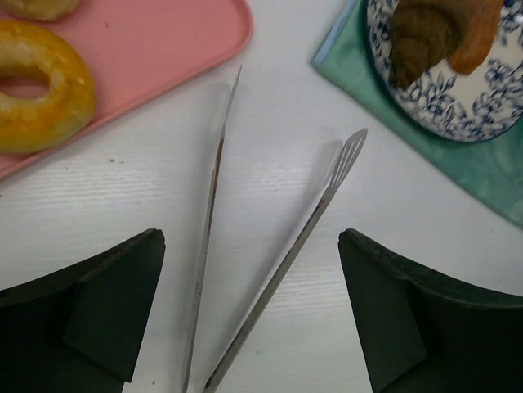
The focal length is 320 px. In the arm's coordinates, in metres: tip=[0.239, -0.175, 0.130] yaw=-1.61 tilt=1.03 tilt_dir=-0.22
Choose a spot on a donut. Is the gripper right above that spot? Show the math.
Donut: pixel (35, 124)
Going straight down, the gripper lands at: (215, 237)
Offset right in the picture ≈ -0.119 m
Offset up in the picture ≈ 0.069 m
Picture right, in the arm's axes = (cos(yaw), sin(yaw)) = (cos(-1.61), sin(-1.61)) = (-0.039, -0.999)
Picture up, in the arm's axes = (-sin(yaw), cos(yaw)) = (0.999, -0.039)
Move = offset right * picture right + offset up * picture up = -0.119 * (-0.039, -0.999) + 0.069 * (0.999, -0.039) = (0.074, 0.116) m
New position = tip + move = (0.239, -0.175) + (0.074, 0.116) = (0.313, -0.059) m
Distance to move = sqrt(0.074^2 + 0.116^2) = 0.138 m
Lined up (within 0.02 m)? 0.138 >= 0.02, so no
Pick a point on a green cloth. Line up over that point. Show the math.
Green cloth: pixel (487, 168)
Going straight down, the gripper lands at: (215, 237)
Offset right in the picture ≈ 0.291 m
Offset up in the picture ≈ 0.071 m
Picture right, in the arm's axes = (cos(yaw), sin(yaw)) = (cos(-1.61), sin(-1.61)) = (-0.039, -0.999)
Picture up, in the arm's axes = (-sin(yaw), cos(yaw)) = (0.999, -0.039)
Move = offset right * picture right + offset up * picture up = 0.291 * (-0.039, -0.999) + 0.071 * (0.999, -0.039) = (0.060, -0.293) m
New position = tip + move = (0.239, -0.175) + (0.060, -0.293) = (0.299, -0.468) m
Distance to move = sqrt(0.060^2 + (-0.293)^2) = 0.299 m
Lined up already (within 0.02 m)? 0.299 >= 0.02, so no
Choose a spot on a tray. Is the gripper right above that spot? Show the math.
Tray: pixel (142, 47)
Going straight down, the gripper lands at: (215, 237)
Offset right in the picture ≈ -0.061 m
Offset up in the picture ≈ 0.150 m
Picture right, in the arm's axes = (cos(yaw), sin(yaw)) = (cos(-1.61), sin(-1.61)) = (-0.039, -0.999)
Picture up, in the arm's axes = (-sin(yaw), cos(yaw)) = (0.999, -0.039)
Move = offset right * picture right + offset up * picture up = -0.061 * (-0.039, -0.999) + 0.150 * (0.999, -0.039) = (0.152, 0.055) m
New position = tip + move = (0.239, -0.175) + (0.152, 0.055) = (0.391, -0.120) m
Distance to move = sqrt(0.152^2 + 0.055^2) = 0.162 m
Lined up (within 0.02 m)? 0.162 >= 0.02, so no
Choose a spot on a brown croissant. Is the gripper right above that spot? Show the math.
Brown croissant: pixel (429, 29)
Going straight down, the gripper lands at: (215, 237)
Offset right in the picture ≈ 0.174 m
Offset up in the picture ≈ 0.177 m
Picture right, in the arm's axes = (cos(yaw), sin(yaw)) = (cos(-1.61), sin(-1.61)) = (-0.039, -0.999)
Picture up, in the arm's axes = (-sin(yaw), cos(yaw)) = (0.999, -0.039)
Move = offset right * picture right + offset up * picture up = 0.174 * (-0.039, -0.999) + 0.177 * (0.999, -0.039) = (0.170, -0.181) m
New position = tip + move = (0.239, -0.175) + (0.170, -0.181) = (0.409, -0.356) m
Distance to move = sqrt(0.170^2 + (-0.181)^2) = 0.248 m
Lined up (within 0.02 m)? 0.248 >= 0.02, so no
